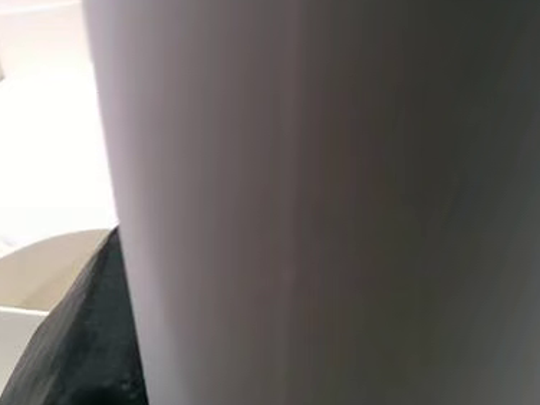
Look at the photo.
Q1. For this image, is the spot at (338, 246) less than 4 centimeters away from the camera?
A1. no

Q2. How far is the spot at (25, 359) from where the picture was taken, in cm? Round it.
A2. 6 centimeters

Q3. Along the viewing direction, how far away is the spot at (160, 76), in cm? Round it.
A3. 5 centimeters

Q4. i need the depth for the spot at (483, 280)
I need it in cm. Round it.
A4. 6 centimeters

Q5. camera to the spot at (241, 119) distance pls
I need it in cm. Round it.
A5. 5 centimeters

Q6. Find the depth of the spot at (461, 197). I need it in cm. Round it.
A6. 5 centimeters

